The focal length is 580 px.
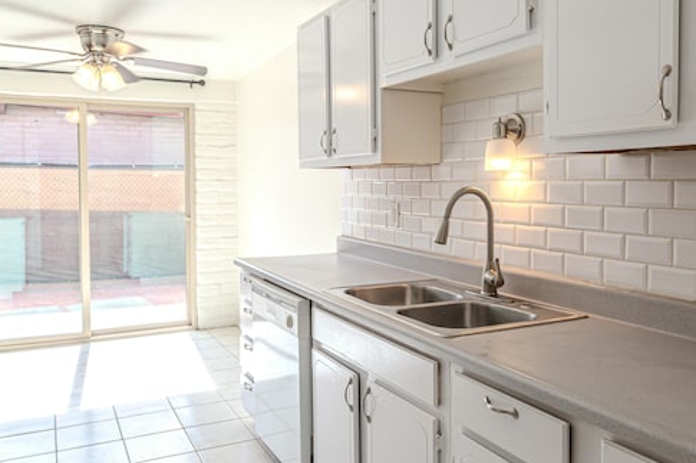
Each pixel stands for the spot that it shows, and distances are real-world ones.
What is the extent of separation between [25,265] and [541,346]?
4.97 meters

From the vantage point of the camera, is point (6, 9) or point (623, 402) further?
point (6, 9)

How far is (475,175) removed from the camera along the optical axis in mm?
2450

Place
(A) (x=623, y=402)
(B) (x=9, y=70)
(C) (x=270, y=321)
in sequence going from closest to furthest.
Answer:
(A) (x=623, y=402)
(C) (x=270, y=321)
(B) (x=9, y=70)

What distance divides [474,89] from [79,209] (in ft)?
13.9

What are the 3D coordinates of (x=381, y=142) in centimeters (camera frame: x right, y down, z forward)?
(15, -40, 256)

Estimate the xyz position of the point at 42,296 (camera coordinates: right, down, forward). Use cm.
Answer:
(-277, 58, 529)

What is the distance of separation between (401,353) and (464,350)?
0.34 m

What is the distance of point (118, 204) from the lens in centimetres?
549

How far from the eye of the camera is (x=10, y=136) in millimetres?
5085

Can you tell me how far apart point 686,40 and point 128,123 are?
5.15 m

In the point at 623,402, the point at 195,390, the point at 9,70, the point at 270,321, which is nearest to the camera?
the point at 623,402

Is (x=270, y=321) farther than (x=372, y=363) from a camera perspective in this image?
Yes

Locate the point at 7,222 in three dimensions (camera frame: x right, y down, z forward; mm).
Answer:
(-2983, -79, 5091)

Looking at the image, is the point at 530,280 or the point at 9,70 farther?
the point at 9,70

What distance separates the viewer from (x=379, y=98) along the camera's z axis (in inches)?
100

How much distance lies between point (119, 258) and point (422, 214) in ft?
12.2

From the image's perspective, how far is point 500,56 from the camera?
1.87m

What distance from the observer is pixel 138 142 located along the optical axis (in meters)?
5.55

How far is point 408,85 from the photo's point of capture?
8.19 ft

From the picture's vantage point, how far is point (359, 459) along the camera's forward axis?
84.2 inches

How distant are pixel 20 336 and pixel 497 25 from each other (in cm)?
505

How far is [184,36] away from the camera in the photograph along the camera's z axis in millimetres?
4035
